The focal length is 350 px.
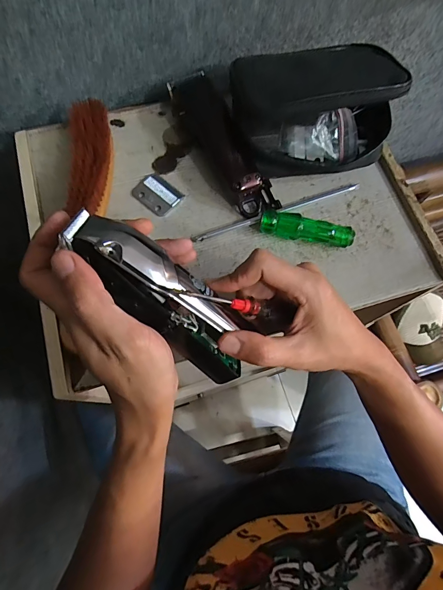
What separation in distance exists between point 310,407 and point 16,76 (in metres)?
0.677

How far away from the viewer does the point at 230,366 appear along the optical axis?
277 millimetres

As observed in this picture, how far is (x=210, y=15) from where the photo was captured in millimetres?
366

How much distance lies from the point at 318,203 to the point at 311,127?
0.250 feet

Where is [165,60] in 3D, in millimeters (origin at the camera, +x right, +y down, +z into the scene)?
(-64, -269, 399)

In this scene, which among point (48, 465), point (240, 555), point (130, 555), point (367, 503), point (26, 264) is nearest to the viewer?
point (26, 264)

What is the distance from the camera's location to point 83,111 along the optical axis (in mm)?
363

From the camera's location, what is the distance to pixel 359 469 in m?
0.558

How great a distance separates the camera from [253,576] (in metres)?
0.285

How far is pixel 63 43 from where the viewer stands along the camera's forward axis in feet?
1.149

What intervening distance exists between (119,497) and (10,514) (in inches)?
17.37

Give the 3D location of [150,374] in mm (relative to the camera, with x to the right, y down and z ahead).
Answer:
(-44, 49, 214)

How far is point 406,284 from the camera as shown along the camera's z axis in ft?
1.147

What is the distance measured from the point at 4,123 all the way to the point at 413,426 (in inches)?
21.56

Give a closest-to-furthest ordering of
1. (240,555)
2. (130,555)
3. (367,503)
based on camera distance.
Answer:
(130,555) < (240,555) < (367,503)

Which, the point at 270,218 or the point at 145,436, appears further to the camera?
the point at 270,218

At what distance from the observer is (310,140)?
1.180 feet

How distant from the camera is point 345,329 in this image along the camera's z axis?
270mm

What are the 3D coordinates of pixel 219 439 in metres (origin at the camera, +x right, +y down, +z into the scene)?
(-0.006, 0.469, 1.130)

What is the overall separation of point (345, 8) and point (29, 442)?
0.841m

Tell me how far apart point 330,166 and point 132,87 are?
0.833ft

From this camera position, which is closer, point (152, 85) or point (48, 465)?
point (152, 85)
